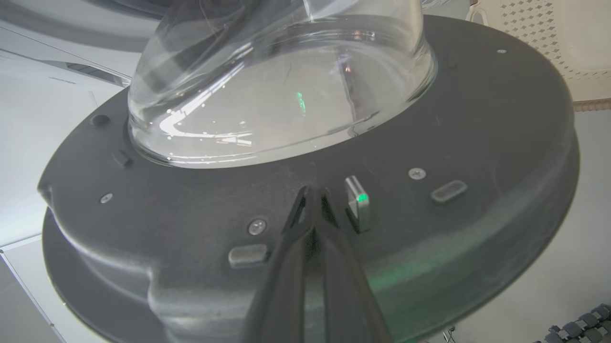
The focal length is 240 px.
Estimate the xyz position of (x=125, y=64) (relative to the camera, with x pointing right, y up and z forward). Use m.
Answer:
(-0.242, 0.170, 0.304)

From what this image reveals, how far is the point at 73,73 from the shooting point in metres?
0.28

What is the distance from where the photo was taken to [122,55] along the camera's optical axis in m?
0.29

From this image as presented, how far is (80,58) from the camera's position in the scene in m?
0.26

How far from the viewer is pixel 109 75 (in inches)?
12.34

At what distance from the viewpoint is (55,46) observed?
8.78 inches

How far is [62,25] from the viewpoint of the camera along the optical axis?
0.21 meters

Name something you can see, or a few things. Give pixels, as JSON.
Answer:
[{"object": "latch", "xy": [358, 205]}]

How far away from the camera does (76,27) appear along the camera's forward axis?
21.8cm

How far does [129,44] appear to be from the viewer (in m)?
0.28

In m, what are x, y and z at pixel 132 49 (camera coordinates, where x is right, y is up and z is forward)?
(-0.218, 0.178, 0.284)
